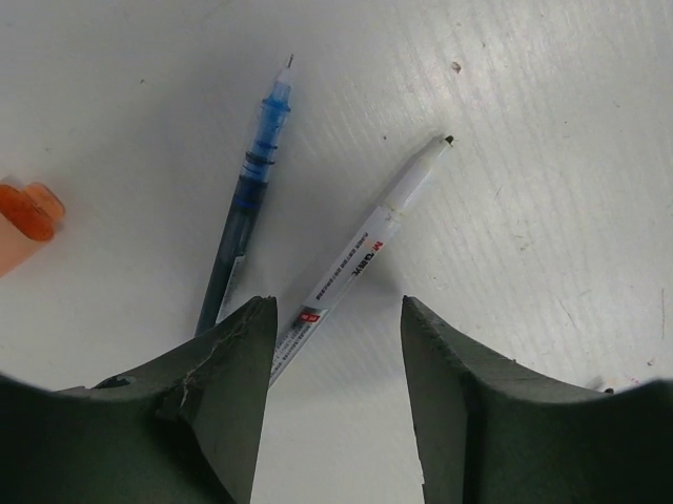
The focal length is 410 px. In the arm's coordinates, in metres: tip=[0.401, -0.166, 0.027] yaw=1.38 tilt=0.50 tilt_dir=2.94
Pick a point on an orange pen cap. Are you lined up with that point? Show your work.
Orange pen cap: at (26, 215)
Where the gripper would land: (337, 303)
Offset right in the picture ≈ -0.102 m
Offset up in the picture ≈ 0.034 m
Picture right, in the arm's axes = (cos(yaw), sin(yaw)) = (cos(1.38), sin(1.38)) = (0.190, 0.982)
Picture up, in the arm's axes = (-sin(yaw), cos(yaw)) = (-0.982, 0.190)
Move = offset right * picture right + offset up * picture up = -0.102 * (0.190, 0.982) + 0.034 * (-0.982, 0.190) = (-0.053, -0.094) m
Target = tip + move = (0.401, -0.166) + (-0.053, -0.094) = (0.348, -0.260) m
Length of the move = sqrt((-0.053)^2 + (-0.094)^2) = 0.108 m
Lined up (within 0.02 m)? 0.108 >= 0.02, so no
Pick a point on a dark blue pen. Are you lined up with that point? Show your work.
Dark blue pen: at (251, 200)
Where the gripper would land: (337, 303)
Offset right in the picture ≈ -0.028 m
Offset up in the picture ≈ 0.038 m
Picture right, in the arm's axes = (cos(yaw), sin(yaw)) = (cos(1.38), sin(1.38)) = (0.190, 0.982)
Picture up, in the arm's axes = (-sin(yaw), cos(yaw)) = (-0.982, 0.190)
Move = offset right * picture right + offset up * picture up = -0.028 * (0.190, 0.982) + 0.038 * (-0.982, 0.190) = (-0.043, -0.020) m
Target = tip + move = (0.401, -0.166) + (-0.043, -0.020) = (0.358, -0.186) m
Length of the move = sqrt((-0.043)^2 + (-0.020)^2) = 0.047 m
Lined up (within 0.02 m)? 0.047 >= 0.02, so no
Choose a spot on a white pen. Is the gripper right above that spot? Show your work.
White pen: at (368, 240)
Where the gripper would land: (337, 303)
Offset right in the picture ≈ 0.011 m
Offset up in the picture ≈ 0.023 m
Picture right, in the arm's axes = (cos(yaw), sin(yaw)) = (cos(1.38), sin(1.38)) = (0.190, 0.982)
Picture up, in the arm's axes = (-sin(yaw), cos(yaw)) = (-0.982, 0.190)
Move = offset right * picture right + offset up * picture up = 0.011 * (0.190, 0.982) + 0.023 * (-0.982, 0.190) = (-0.020, 0.015) m
Target = tip + move = (0.401, -0.166) + (-0.020, 0.015) = (0.381, -0.151) m
Length of the move = sqrt((-0.020)^2 + 0.015^2) = 0.025 m
Lined up (within 0.02 m)? 0.025 >= 0.02, so no
